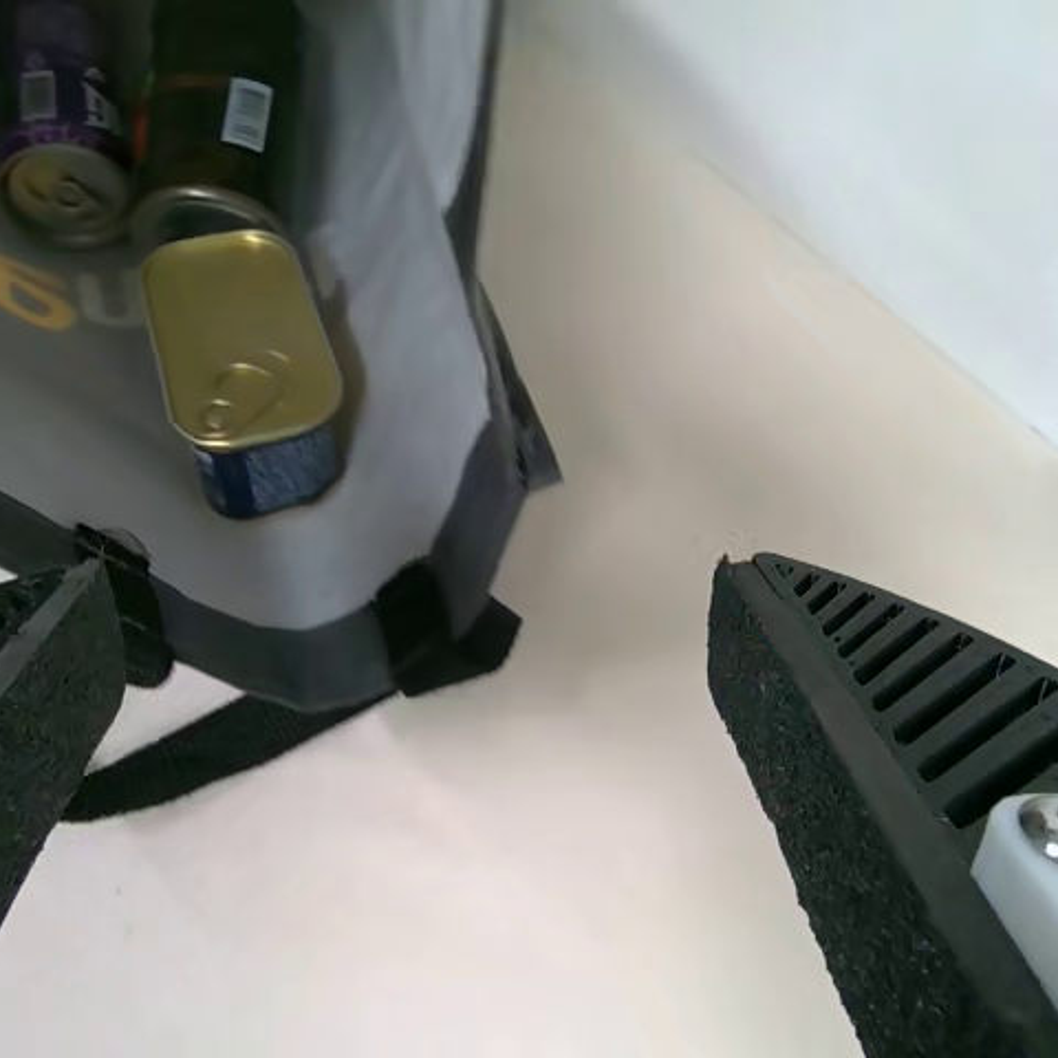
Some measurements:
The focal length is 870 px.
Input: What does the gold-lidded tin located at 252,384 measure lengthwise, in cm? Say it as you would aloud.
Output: ten centimetres
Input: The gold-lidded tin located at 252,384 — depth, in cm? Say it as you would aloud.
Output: twenty-nine centimetres
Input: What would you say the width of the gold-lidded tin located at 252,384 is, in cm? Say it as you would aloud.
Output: six centimetres
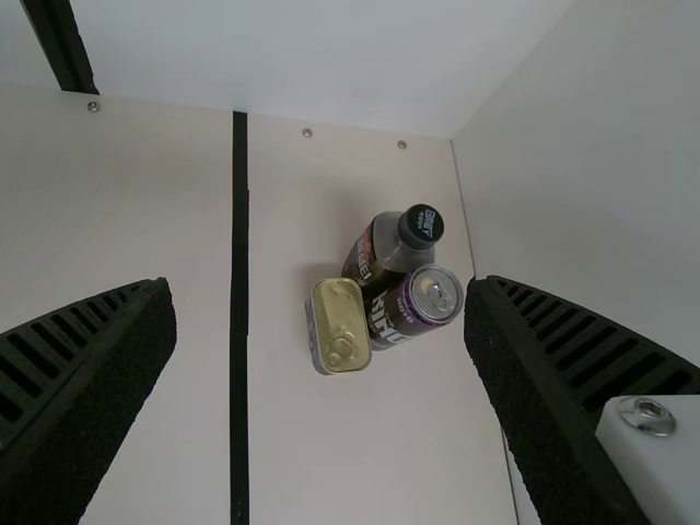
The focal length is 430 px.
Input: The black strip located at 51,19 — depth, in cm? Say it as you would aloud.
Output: forty-one centimetres
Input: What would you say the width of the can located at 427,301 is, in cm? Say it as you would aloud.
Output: five centimetres
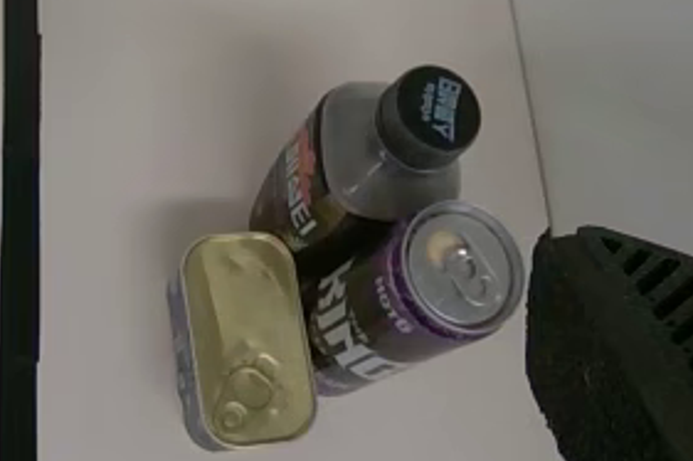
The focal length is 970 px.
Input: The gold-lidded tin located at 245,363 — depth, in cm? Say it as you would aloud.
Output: forty-five centimetres
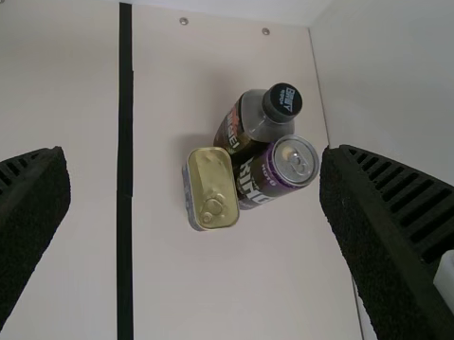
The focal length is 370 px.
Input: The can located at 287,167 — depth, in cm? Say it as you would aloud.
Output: thirty-eight centimetres
